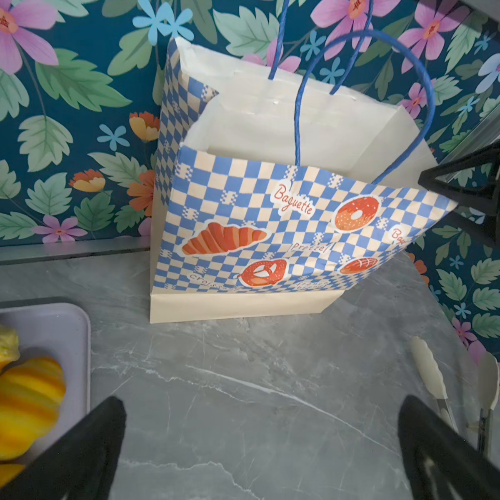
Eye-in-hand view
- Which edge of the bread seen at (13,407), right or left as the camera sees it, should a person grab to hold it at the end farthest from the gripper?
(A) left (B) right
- (A) left
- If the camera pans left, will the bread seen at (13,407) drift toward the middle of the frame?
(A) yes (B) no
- (A) yes
